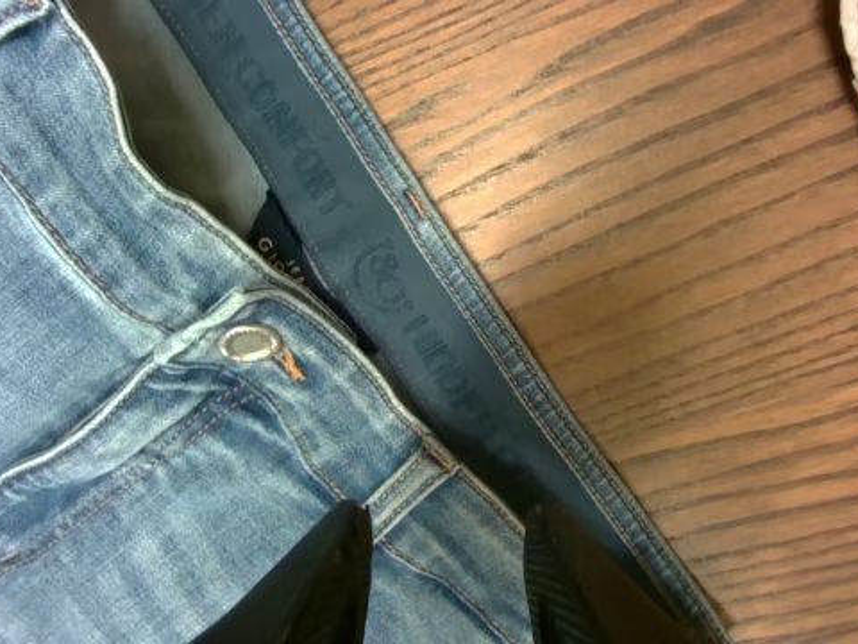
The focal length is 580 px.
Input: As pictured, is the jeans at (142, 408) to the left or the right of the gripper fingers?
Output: left
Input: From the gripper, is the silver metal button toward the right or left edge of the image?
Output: left
